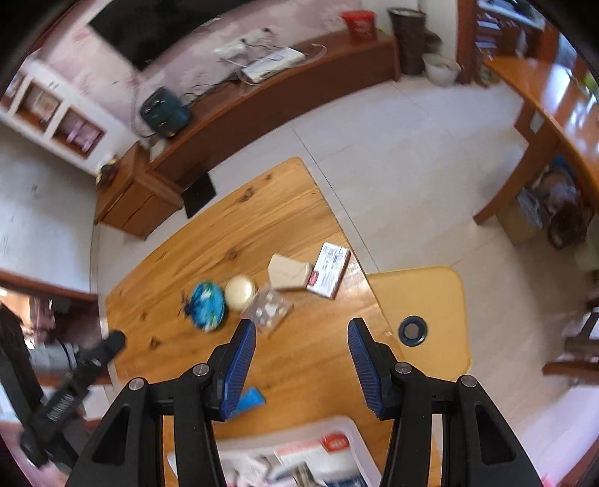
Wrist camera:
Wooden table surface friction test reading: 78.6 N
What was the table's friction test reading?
The table's friction test reading was 78.6 N.
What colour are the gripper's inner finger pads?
The inner finger pads are blue.
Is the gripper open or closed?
It's open.
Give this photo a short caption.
Gripper above a wooden table in a living room
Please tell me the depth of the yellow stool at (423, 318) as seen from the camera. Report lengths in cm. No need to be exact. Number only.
44
